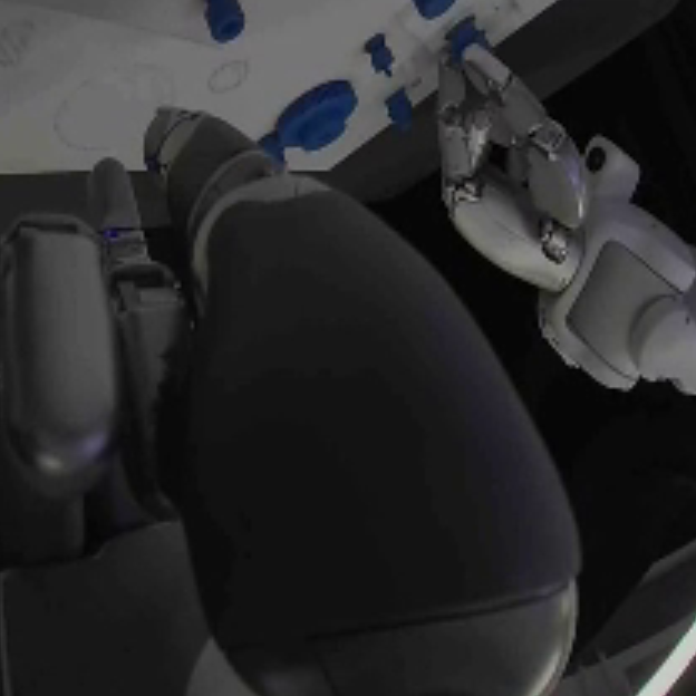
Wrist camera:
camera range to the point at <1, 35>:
11.1 cm.
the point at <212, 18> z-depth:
13.5 cm.
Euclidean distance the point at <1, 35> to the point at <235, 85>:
13.8 cm.
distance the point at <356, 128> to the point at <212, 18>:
28.4 cm.
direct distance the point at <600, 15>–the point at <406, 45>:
32.8 cm.
